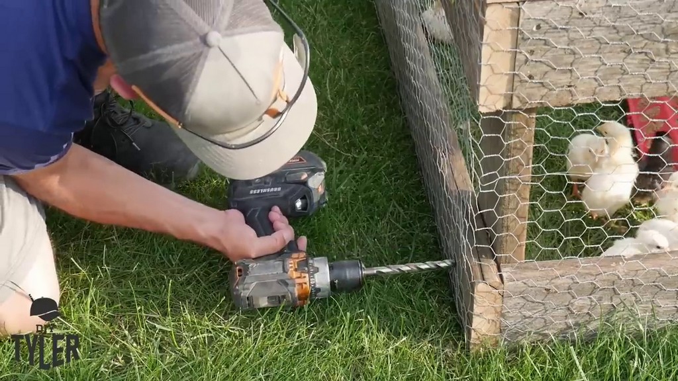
Prompt: What is the depth value of the drill bit?
A: 76 cm B: 139 cm
Response: B

Prompt: Which object lies further away from the lens, the cap brim or the black boot?
A: the cap brim B: the black boot
Response: B

Prompt: So how far away from us is the weathered wood plank @ (x=506, y=180) in this picture?
A: 120 cm B: 199 cm C: 72 cm D: 331 cm
Response: A

Prompt: So how far away from us is the spot at pixel (x=620, y=135) in this picture?
A: 146 cm B: 99 cm
Response: A

